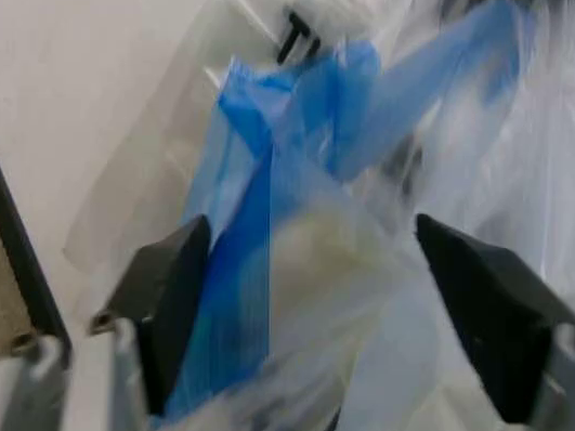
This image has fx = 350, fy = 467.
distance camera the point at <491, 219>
9.1 inches
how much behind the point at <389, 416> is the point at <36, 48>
14.8 inches
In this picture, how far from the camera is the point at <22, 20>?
25.5 inches
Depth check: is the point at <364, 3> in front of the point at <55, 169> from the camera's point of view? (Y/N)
Y
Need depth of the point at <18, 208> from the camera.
22.9 inches
